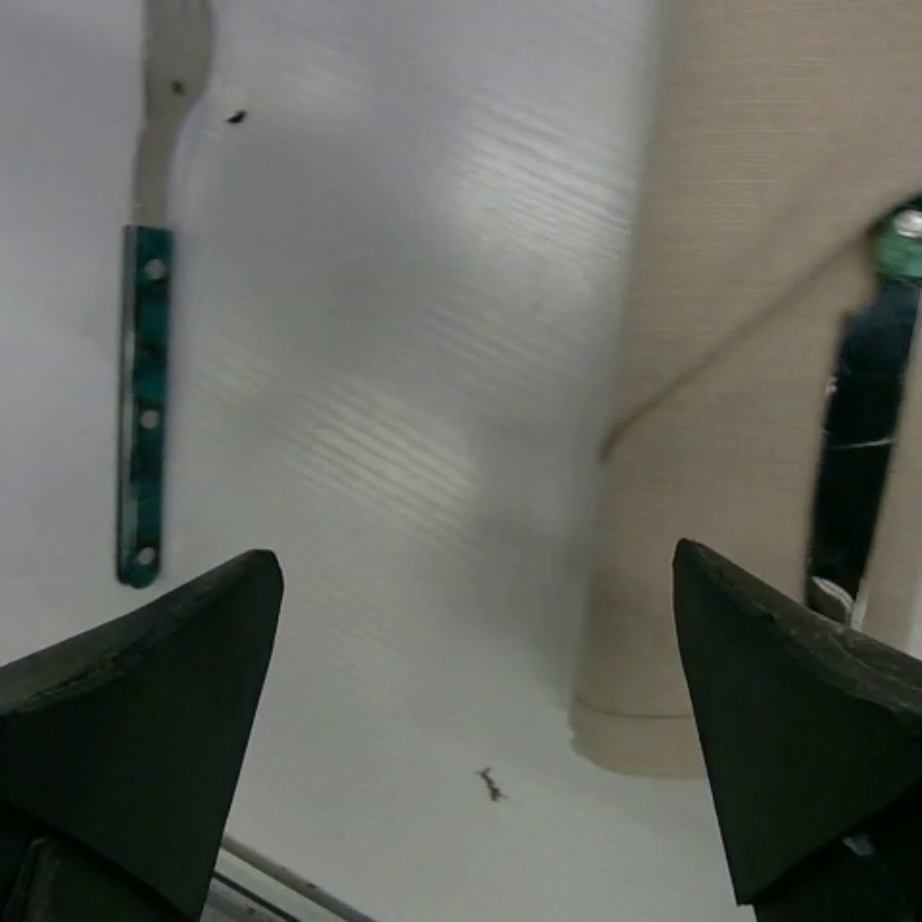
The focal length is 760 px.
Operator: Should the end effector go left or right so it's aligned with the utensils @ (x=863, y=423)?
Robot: Right.
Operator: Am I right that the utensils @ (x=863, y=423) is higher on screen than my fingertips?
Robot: Yes.
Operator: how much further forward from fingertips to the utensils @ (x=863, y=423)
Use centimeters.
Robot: 4.7 centimeters.
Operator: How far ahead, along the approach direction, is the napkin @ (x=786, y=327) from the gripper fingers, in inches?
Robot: 2.4 inches.
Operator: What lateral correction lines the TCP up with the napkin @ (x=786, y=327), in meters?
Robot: Right 0.074 meters.
